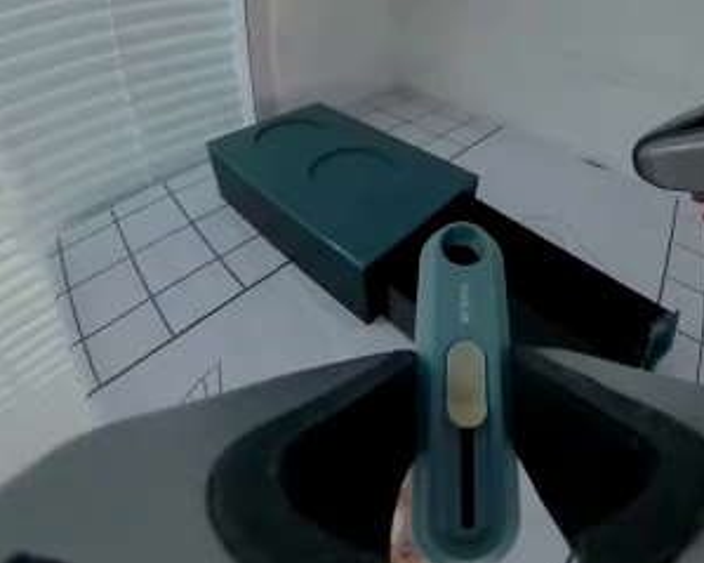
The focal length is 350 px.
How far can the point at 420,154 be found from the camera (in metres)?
0.320

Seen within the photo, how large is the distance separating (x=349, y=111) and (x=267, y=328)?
1.268ft

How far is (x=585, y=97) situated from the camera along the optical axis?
1.208ft

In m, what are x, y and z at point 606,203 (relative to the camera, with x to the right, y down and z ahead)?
(0.306, -0.082, 0.352)

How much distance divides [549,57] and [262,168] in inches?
16.11

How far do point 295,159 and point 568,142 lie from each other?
39.3 cm

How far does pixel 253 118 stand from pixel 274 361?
1.122 ft

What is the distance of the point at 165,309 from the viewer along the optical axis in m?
0.303

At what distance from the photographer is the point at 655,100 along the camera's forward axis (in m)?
0.299

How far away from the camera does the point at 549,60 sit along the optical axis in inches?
14.66

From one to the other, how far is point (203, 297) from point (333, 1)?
417 millimetres

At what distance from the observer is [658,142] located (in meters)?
0.118

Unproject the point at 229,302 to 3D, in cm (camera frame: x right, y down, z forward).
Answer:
(-10.1, 1.9, 30.7)

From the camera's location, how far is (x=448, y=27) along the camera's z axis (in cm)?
45.5

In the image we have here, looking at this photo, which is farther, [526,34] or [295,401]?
[526,34]

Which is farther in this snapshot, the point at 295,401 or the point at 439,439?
the point at 439,439

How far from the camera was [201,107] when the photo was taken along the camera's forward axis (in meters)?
0.422

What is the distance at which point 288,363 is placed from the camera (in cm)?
27.0

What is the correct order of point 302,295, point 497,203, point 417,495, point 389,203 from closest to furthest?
point 417,495, point 389,203, point 302,295, point 497,203

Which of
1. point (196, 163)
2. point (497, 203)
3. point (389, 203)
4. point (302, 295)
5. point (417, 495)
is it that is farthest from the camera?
point (196, 163)

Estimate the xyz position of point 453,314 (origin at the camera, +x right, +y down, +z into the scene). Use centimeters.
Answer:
(3.0, 1.1, 10.7)

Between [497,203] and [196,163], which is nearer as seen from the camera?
[497,203]

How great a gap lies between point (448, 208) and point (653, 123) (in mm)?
338
